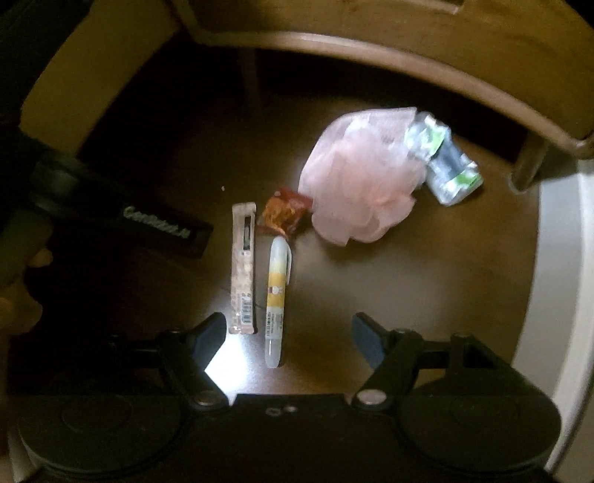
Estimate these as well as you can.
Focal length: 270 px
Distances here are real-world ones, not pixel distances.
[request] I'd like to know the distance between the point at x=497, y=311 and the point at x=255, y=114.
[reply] Approx. 39.6 cm.
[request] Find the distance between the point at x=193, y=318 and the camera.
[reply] Approx. 30.6 cm.
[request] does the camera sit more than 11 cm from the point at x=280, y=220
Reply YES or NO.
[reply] YES.
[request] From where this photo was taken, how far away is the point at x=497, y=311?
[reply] Approx. 24.4 cm.
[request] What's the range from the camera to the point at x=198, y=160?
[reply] Approx. 34.4 cm.
